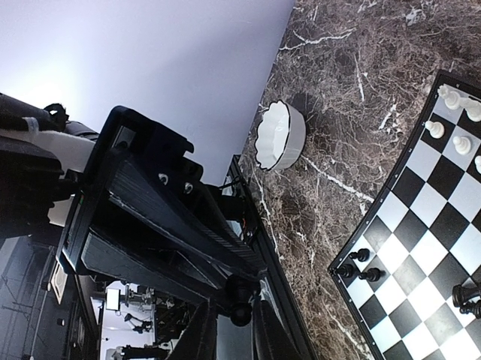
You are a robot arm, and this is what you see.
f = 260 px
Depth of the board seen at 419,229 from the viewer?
around 20.0 centimetres
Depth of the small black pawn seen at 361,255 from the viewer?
around 25.9 centimetres
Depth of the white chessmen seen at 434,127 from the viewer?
around 18.3 centimetres
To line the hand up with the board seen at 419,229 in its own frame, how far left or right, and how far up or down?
right 17.8 centimetres; down 4.1 centimetres
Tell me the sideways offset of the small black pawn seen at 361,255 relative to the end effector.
right 14.4 centimetres
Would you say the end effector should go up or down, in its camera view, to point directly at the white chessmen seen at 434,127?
up
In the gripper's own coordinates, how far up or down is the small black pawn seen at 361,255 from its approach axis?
down 10.1 centimetres
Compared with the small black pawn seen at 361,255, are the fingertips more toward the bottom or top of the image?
bottom
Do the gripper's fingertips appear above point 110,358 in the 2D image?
yes
